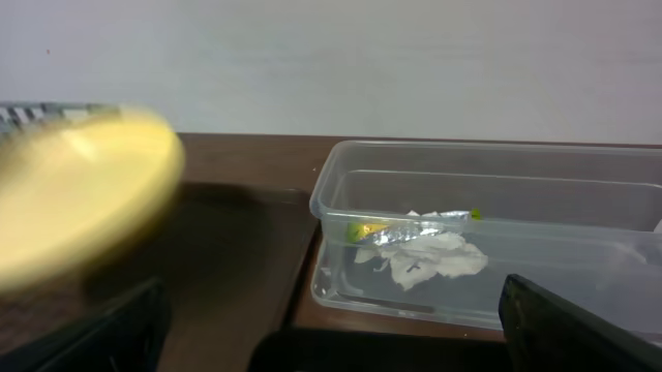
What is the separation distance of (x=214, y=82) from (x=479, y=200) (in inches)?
19.01

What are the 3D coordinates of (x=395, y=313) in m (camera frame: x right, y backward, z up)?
(0.056, -0.278, -0.107)

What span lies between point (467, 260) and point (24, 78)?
2.904ft

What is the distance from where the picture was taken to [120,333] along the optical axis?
0.259 ft

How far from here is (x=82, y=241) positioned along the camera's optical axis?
9.07 inches

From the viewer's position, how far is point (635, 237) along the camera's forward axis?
0.212 m

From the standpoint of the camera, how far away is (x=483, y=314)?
269mm

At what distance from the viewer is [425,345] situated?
0.225 meters

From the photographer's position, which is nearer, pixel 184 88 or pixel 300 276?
pixel 300 276

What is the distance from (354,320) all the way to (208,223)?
224 millimetres

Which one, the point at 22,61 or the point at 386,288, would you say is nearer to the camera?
the point at 386,288

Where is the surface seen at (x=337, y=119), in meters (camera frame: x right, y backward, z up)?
(0.017, -0.586, 0.114)

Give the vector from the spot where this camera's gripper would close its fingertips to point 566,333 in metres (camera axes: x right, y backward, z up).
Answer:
(0.047, 0.029, 0.006)

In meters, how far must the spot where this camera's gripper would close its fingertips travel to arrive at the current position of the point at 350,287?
0.215

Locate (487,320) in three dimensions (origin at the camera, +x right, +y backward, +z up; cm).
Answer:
(12.6, -26.3, -10.8)

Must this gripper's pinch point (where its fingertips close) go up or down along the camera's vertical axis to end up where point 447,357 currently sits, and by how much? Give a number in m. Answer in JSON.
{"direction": "down", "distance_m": 0.080}

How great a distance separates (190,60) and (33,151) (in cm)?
32.4

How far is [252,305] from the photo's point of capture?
29.9 centimetres

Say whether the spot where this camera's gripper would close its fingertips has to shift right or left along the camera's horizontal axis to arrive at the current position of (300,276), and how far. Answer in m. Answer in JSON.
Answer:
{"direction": "left", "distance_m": 0.027}

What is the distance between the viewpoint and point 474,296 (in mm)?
275

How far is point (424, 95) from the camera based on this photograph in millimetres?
536

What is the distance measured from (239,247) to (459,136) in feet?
1.307

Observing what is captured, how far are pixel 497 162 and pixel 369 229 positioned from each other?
151 millimetres

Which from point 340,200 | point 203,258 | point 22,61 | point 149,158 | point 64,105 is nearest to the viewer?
point 149,158

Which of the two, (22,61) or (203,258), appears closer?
(203,258)

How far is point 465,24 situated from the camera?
0.473 meters

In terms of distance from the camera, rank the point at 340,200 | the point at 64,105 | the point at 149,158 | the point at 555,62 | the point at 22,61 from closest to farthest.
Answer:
the point at 149,158
the point at 340,200
the point at 555,62
the point at 64,105
the point at 22,61
